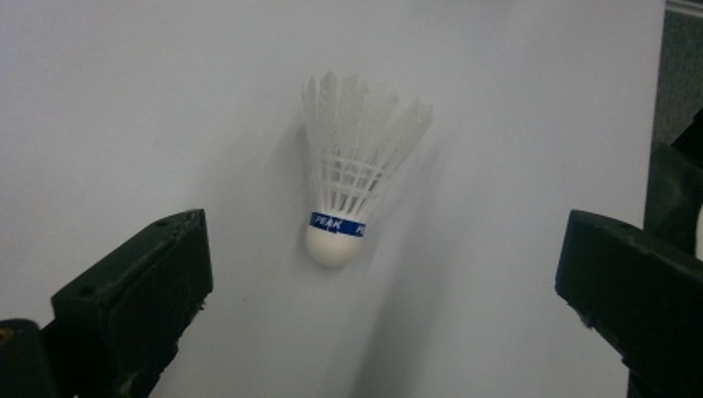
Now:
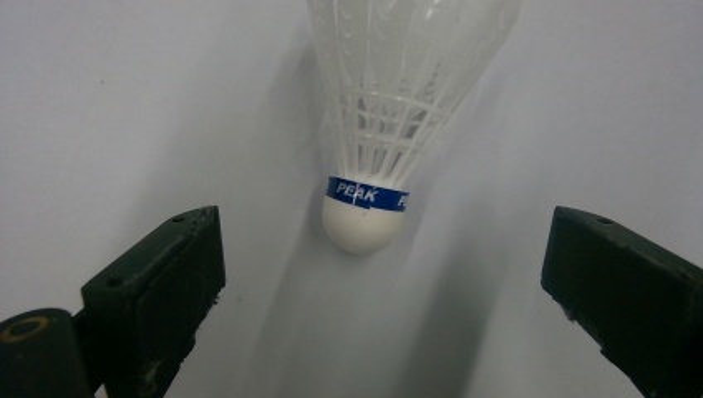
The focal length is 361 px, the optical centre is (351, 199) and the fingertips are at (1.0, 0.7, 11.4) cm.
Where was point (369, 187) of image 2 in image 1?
[337, 219]
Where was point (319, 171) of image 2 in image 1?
[306, 210]
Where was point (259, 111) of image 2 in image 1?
[265, 166]
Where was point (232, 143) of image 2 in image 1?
[244, 187]
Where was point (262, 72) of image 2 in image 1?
[269, 139]
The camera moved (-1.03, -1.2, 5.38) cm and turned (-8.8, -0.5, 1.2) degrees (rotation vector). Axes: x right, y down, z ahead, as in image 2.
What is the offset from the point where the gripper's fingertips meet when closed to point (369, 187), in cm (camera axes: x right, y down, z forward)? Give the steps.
Match in image 1: (337, 219)
Lens distortion: small
Without the rotation = (337, 219) rotated by (8.8, 0.5, -1.2) degrees = (340, 164)
Parallax in x = 340 - 369 = -29 px
Pixels from centre = 340 - 351 = -11 px
Depth = (focal length · move right - pixels from centre · move ahead) / parallax = (361 · (-1.03) - (-11) · 5.38) / (-29) = (-371.83 - (-59.18)) / (-29) = -312.65 / (-29) = 10.8 cm
Right of the camera = (x - centre x) · depth / focal length = (369 - 351) · 10.8 / 361 = 0.5 cm
Down from the camera = (y - centre y) · depth / focal length = (187 - 199) · 10.8 / 361 = -0.4 cm
Offset = (right, down, depth) - fingertips = (0.5, -0.4, 10.8) - (1.0, 0.7, 11.4) = (-0.5, -1.1, -0.6) cm
Between the fingers? maybe
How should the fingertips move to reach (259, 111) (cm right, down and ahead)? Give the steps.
Match in image 1: (265, 166)
Lens distortion: small
Without the rotation = (265, 166) rotated by (8.8, 0.5, -1.2) degrees = (265, 111)
Parallax in x = 265 - 259 = 6 px, too small to triangulate
Depth by eye ≈ 14.4 cm
Right of the camera = (x - centre x) · depth / focal length = (259 - 351) · 14.4 / 361 = -3.7 cm
Down from the camera = (y - centre y) · depth / focal length = (111 - 199) · 14.4 / 361 = -3.5 cm
Offset = (right, down, depth) - fingertips = (-3.7, -3.5, 14.4) - (1.0, 0.7, 11.4) = (-4.7, -4.2, 3.0) cm
Between the fingers? no
